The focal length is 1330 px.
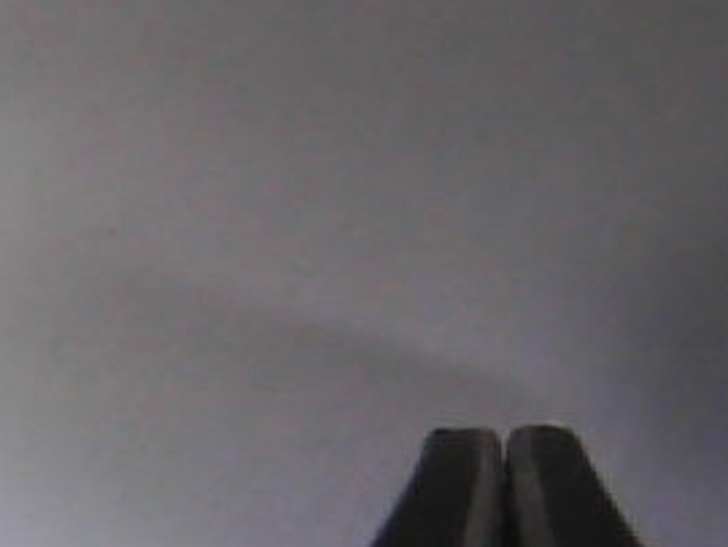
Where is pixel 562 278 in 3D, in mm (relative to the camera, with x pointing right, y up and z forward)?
(20, -1, 132)

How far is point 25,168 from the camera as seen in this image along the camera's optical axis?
149 mm

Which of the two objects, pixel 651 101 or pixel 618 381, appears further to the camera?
pixel 618 381

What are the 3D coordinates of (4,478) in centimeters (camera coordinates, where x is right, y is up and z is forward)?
(-5.0, -2.9, 19.6)

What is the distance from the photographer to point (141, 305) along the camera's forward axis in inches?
6.23

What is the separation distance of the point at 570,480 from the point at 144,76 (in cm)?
6.0

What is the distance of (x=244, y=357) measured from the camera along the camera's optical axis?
6.24 inches

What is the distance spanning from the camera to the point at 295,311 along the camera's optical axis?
0.490ft

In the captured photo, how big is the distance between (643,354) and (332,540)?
6.7 centimetres

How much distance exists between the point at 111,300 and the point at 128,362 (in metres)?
0.011

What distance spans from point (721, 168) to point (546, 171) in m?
0.017

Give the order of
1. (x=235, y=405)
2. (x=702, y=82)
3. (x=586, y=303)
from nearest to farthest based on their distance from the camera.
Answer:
(x=702, y=82) → (x=586, y=303) → (x=235, y=405)

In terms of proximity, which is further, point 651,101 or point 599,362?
point 599,362

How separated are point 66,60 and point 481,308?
49 mm

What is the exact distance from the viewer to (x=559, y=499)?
10.1 cm

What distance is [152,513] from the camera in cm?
19.0

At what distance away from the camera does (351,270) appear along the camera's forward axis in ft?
0.464

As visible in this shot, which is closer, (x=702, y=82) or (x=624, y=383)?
(x=702, y=82)

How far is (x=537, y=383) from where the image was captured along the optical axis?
0.468 ft

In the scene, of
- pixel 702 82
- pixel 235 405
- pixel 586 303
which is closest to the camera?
pixel 702 82

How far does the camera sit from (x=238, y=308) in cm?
15.2

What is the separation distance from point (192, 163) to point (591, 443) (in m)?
0.069

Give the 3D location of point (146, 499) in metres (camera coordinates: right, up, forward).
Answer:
(-0.029, -0.031, 0.189)
